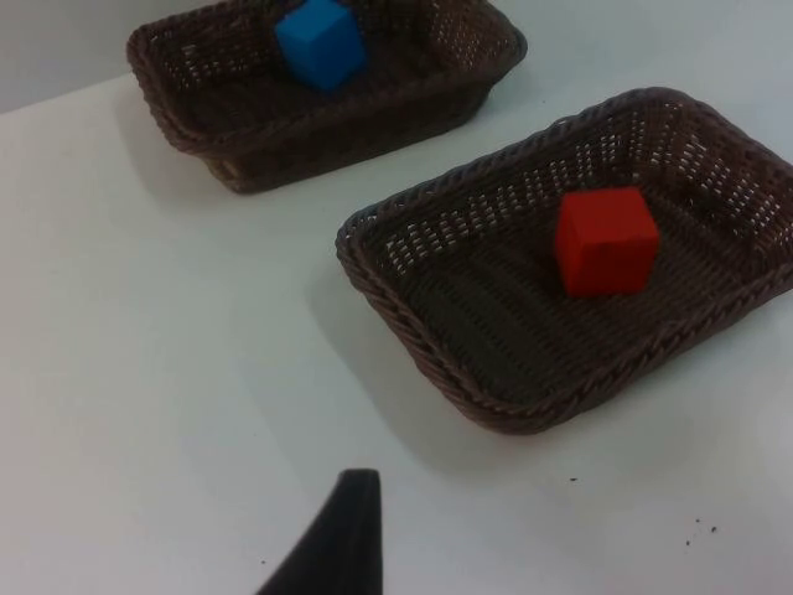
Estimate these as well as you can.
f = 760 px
Planning a pinch grasp: is the red cube seen at (604, 242) narrower than the 200 mm finger gap?
Yes
Checking: how far is the blue cube seen at (320, 42) from my camera right now? Use millimeters.
627
How much distance separates the camera from the red cube seen at (604, 242)? Use millimeters.
469
Compute the norm of the vector from the blue cube seen at (320, 42) to the red cube seen at (604, 242). Use millimeters.
305
